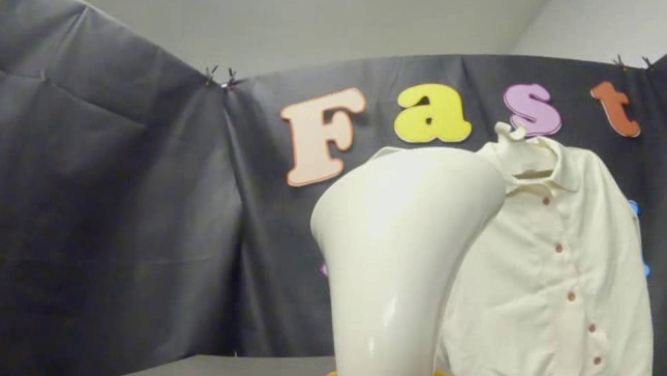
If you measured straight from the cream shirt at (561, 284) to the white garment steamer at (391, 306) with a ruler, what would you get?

About 45.6 cm.

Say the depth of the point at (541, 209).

About 47.8 cm.

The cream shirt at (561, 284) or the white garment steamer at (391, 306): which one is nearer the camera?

The white garment steamer.

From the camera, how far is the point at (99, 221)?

About 60.9 cm.

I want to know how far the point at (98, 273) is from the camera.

About 56.5 cm.

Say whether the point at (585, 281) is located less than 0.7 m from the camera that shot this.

Yep.

